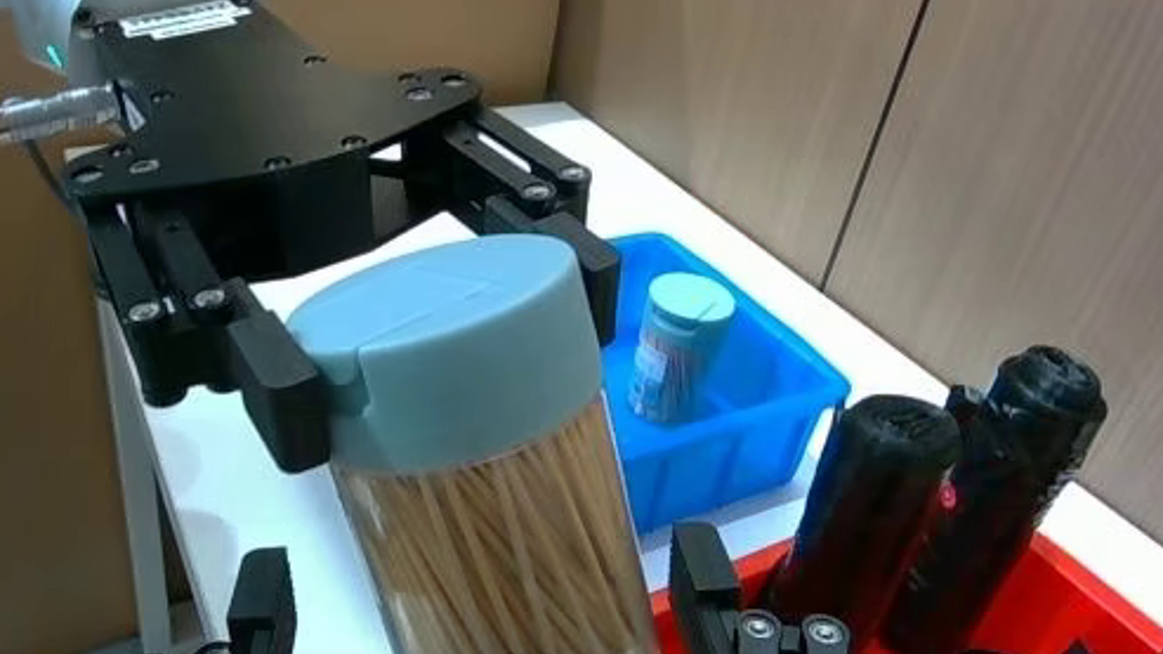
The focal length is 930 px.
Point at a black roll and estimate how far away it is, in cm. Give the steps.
Pixel: (892, 447)
Edges: (811, 491), (915, 540)
Apparent span = sqrt((915 - 811)**2 + (540 - 491)**2) = 115 px
True span ~ 3.8 cm
Depth = focal length * true span / apparent span = 930 * 3.8 / 115 = 30.7 cm
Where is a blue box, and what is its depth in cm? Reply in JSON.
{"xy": [678, 478], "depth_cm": 46.3}
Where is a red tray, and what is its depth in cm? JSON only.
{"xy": [1048, 607], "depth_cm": 40.0}
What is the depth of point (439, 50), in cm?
88.4
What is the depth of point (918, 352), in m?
0.63
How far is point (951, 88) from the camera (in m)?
0.58
